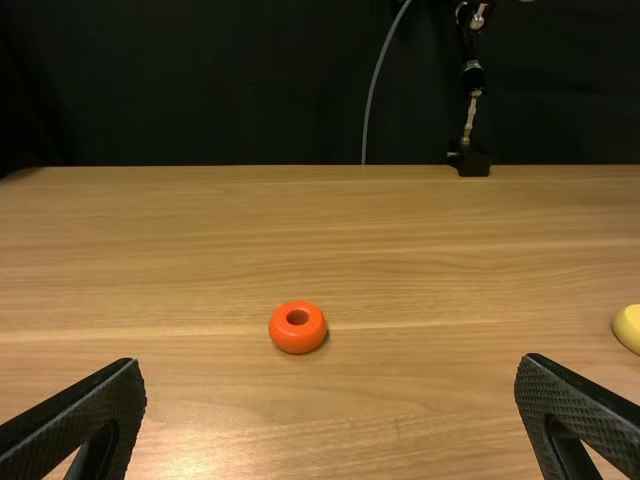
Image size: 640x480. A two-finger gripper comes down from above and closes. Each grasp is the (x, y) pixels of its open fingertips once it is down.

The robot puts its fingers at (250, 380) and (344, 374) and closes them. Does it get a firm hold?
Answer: No

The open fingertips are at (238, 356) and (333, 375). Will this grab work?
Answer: No

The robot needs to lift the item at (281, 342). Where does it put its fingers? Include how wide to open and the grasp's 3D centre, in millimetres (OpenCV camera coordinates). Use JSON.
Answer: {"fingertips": [[255, 334], [338, 332]], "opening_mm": 63, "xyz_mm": [-20, 73, 300]}

